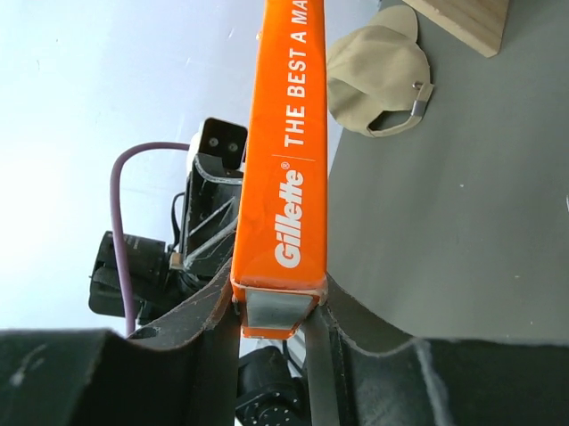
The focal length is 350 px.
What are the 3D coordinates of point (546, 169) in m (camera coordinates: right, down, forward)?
(0.231, -0.038, 0.306)

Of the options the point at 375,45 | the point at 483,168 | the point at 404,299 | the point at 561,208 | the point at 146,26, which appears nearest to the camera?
the point at 561,208

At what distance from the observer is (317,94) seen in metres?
0.113

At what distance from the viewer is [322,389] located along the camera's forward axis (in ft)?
0.248

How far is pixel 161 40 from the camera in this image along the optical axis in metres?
0.630

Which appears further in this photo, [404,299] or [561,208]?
[404,299]

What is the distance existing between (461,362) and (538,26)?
456 mm

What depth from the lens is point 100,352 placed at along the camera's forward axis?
33 mm

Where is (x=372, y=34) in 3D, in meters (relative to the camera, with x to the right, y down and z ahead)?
(0.123, -0.251, 0.490)

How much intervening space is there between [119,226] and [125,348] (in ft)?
0.920

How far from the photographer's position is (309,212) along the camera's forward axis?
3.68 inches

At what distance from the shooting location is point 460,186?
15.20 inches

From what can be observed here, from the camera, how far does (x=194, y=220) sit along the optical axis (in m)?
0.240

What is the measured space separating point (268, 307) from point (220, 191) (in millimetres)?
151

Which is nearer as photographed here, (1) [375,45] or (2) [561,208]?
(2) [561,208]

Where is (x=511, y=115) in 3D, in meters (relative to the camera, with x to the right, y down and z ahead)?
(0.232, -0.100, 0.354)

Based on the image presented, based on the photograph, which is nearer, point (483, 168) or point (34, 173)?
point (483, 168)

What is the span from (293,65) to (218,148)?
0.204 metres

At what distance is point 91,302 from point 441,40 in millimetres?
535

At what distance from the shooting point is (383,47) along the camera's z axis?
18.82 inches

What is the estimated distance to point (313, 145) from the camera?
10.4 cm

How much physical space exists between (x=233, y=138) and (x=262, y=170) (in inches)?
8.98

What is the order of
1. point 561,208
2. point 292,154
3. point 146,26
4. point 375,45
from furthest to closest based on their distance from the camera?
point 146,26 → point 375,45 → point 561,208 → point 292,154
